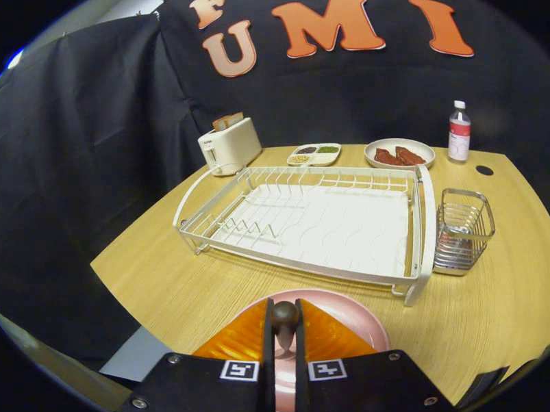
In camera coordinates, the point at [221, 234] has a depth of 17.6 inches.
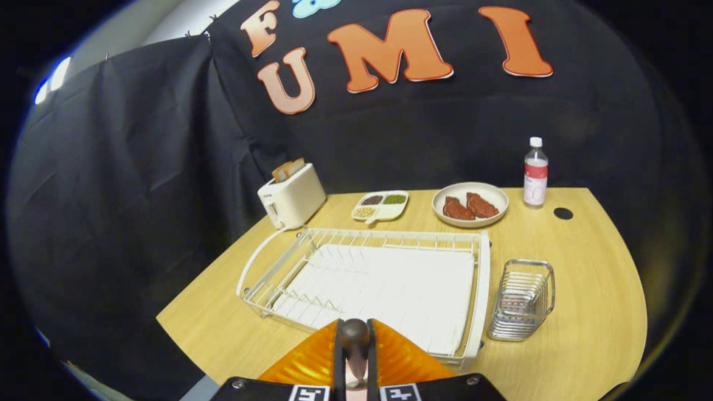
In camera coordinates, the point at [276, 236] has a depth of 27.4 inches.
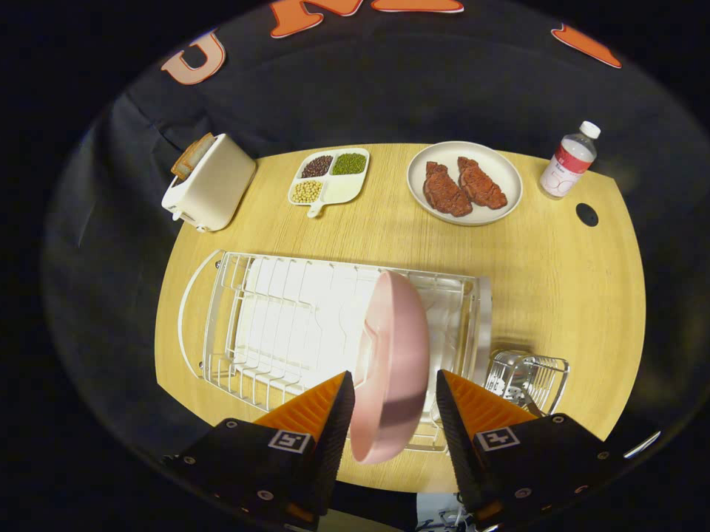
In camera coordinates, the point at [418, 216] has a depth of 14.3 inches.
